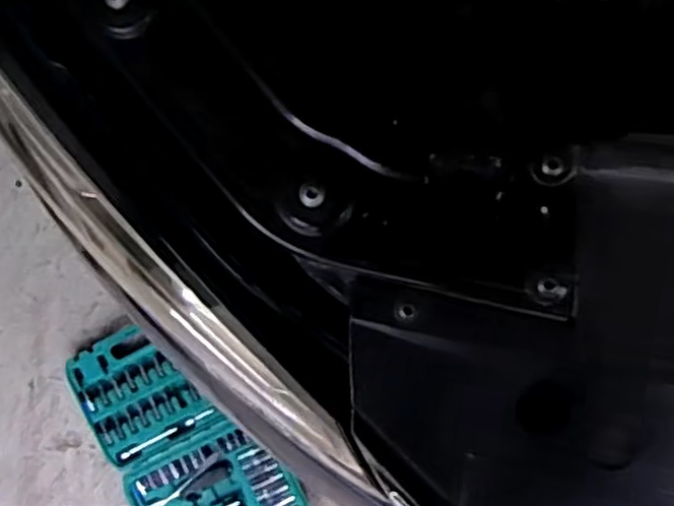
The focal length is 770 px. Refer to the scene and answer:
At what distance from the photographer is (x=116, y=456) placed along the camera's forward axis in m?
1.14

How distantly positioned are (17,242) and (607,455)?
1017mm

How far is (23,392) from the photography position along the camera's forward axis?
118.1 cm

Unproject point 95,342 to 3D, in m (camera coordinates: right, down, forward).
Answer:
(-0.374, 0.140, 1.153)

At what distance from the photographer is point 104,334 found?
45.65 inches

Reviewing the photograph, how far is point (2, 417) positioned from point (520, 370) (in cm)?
100.2

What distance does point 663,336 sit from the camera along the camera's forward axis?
410 millimetres

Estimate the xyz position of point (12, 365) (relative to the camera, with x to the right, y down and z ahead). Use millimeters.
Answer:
(-519, 180, 1181)

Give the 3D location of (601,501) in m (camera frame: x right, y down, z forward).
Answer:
(0.155, 0.147, 0.453)

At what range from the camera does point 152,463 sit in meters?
1.14

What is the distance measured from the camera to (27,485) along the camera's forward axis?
3.828 feet

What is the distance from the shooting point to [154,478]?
1.14 metres

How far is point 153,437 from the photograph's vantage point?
3.761 ft

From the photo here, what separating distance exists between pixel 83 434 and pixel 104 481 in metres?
0.08

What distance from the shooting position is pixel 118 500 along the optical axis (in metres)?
1.17
